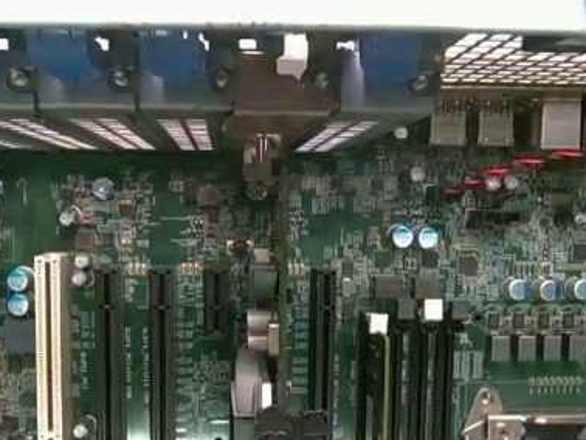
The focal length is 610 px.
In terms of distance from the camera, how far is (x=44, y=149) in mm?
212

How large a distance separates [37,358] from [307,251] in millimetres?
108

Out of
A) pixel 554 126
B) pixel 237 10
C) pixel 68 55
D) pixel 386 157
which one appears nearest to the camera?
pixel 237 10

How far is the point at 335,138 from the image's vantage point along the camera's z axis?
18.3cm

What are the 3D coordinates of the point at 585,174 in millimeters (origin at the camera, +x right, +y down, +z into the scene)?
(115, -18, 248)

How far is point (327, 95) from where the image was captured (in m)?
0.128

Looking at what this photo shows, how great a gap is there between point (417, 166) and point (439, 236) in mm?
30

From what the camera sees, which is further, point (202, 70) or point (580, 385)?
point (580, 385)

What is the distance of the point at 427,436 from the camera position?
0.242m

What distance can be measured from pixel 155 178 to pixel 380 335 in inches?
3.99

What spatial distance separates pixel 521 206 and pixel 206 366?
0.453 feet

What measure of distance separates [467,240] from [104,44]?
17.0 cm

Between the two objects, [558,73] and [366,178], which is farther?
[366,178]

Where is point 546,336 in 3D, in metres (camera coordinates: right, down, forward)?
(0.099, 0.046, 0.243)

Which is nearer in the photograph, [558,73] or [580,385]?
[558,73]

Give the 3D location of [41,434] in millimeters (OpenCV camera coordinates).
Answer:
(-93, 79, 215)

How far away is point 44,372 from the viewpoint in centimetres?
21.6

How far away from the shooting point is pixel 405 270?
241 mm

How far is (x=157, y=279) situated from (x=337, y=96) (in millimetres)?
122

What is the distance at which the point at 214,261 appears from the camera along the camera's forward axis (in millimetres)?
234

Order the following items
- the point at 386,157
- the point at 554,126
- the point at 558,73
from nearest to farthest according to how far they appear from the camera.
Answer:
the point at 558,73
the point at 554,126
the point at 386,157

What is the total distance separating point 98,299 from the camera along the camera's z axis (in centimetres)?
22.0

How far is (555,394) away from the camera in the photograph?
9.79 inches
